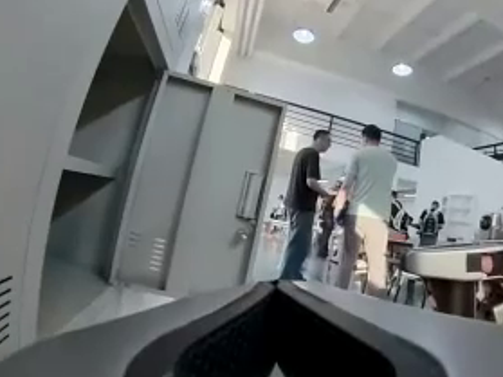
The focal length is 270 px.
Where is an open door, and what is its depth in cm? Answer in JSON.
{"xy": [211, 195], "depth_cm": 50.8}
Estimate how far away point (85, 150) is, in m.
0.500
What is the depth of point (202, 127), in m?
0.517
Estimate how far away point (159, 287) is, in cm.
45.9
